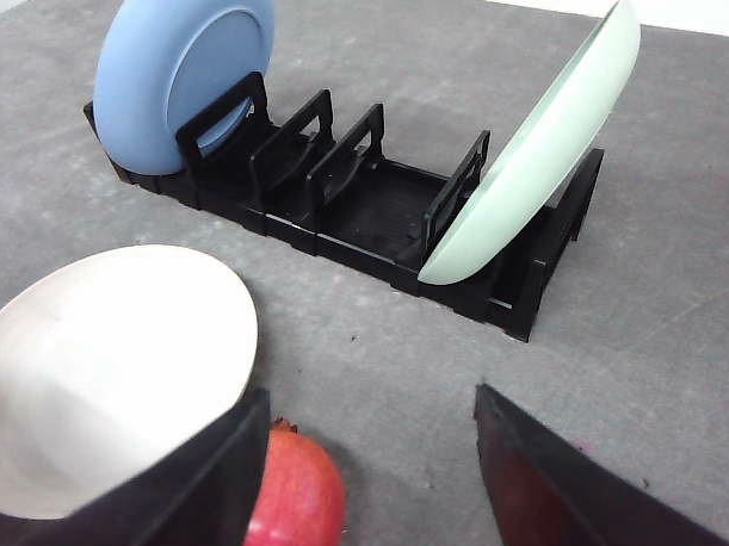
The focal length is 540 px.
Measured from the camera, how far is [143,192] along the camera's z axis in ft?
1.656

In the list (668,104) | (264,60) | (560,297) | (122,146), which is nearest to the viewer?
(560,297)

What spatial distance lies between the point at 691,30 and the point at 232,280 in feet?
1.937

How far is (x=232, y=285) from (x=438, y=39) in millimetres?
426

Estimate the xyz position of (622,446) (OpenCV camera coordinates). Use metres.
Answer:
(0.150, 0.101, 0.313)

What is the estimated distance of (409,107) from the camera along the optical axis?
557 millimetres

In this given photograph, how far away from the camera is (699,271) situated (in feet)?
1.281

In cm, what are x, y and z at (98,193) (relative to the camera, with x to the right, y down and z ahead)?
(-24.8, -7.4, 50.9)

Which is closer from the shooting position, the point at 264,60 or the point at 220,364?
the point at 220,364

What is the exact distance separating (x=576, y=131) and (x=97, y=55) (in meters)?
0.649

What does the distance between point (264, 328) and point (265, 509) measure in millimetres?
168

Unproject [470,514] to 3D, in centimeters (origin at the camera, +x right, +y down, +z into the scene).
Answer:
(5.8, 13.3, 29.6)

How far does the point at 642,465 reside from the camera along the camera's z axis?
0.999 feet

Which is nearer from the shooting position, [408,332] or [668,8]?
[408,332]

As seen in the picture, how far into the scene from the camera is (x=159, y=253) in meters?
0.416

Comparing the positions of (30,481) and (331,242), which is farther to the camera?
(331,242)

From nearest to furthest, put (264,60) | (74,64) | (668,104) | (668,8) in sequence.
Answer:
(264,60) → (668,104) → (668,8) → (74,64)

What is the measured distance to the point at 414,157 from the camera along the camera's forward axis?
50.4 centimetres

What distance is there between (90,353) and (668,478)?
38.0 centimetres

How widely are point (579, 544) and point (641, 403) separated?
29.4 centimetres

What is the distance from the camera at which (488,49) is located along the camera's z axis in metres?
0.621

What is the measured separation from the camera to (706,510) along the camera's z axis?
286mm

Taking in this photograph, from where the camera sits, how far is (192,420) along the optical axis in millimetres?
343
